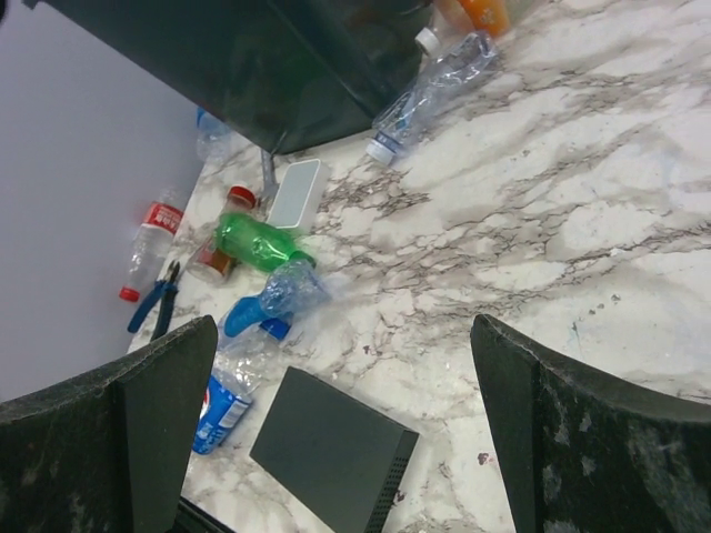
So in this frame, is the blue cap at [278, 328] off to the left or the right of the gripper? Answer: Left.
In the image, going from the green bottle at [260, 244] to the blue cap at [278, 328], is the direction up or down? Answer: Down.
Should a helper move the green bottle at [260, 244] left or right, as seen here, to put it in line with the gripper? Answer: Right.
